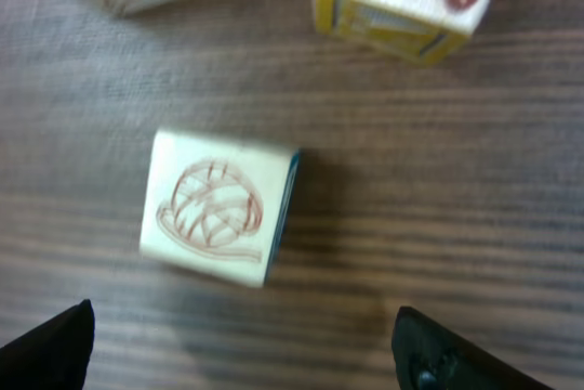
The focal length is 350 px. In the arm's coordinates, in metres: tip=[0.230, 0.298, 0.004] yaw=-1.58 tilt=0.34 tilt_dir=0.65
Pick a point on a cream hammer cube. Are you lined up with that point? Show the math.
Cream hammer cube: pixel (415, 28)
Going straight down, the gripper lands at: (253, 297)
Error right in the picture ≈ 0.035 m
Error up in the picture ≈ 0.070 m
Picture right, in the arm's axes = (cos(yaw), sin(yaw)) = (cos(-1.58), sin(-1.58)) = (-0.009, -1.000)
Picture up, in the arm's axes = (-sin(yaw), cos(yaw)) = (1.000, -0.009)
Move = error right × picture right + error up × picture up = 0.035 × (-0.009, -1.000) + 0.070 × (1.000, -0.009) = (0.070, -0.036) m
New position = tip + move = (0.230, 0.298) + (0.070, -0.036) = (0.300, 0.262) m
Length of the move = √(0.070² + (-0.036)²) = 0.079 m
Lined up (within 0.02 m)? 0.079 ≥ 0.02, so no
